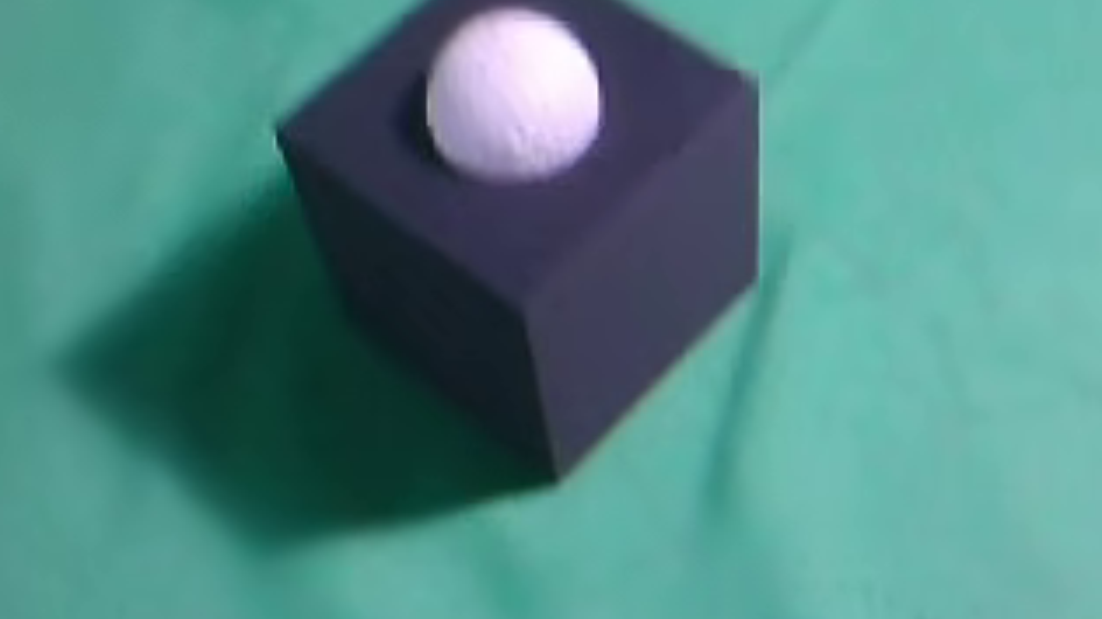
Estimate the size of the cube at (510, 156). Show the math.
Physical size: about 11.4 cm
Opposite edges: (386, 36), (697, 338)
Size in the image = sqrt((697 - 386)^2 + (338 - 36)^2) = 434 px
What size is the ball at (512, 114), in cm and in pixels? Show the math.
Physical size: about 4.0 cm
Opposite edges: (512, 8), (512, 183)
Size in the image = 183 - 8 = 175 px
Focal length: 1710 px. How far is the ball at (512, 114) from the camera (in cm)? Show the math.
Distance from the camera = focal length * physical size / size in the image = 1710 * 4.0 / 175 = 39.1 cm
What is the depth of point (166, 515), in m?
0.452
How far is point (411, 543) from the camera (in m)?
0.440
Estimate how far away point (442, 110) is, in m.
0.389
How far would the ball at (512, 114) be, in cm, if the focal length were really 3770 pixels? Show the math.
Distance from the camera = focal length * physical size / size in the image = 3770 * 4.0 / 175 = 86.2 cm
